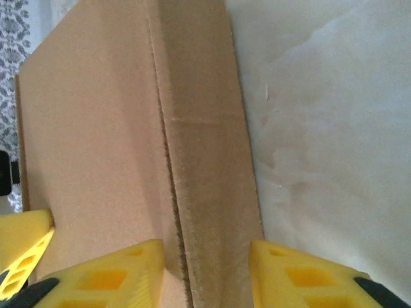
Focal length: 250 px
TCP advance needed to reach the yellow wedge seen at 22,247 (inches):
1.6
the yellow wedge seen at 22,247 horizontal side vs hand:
left
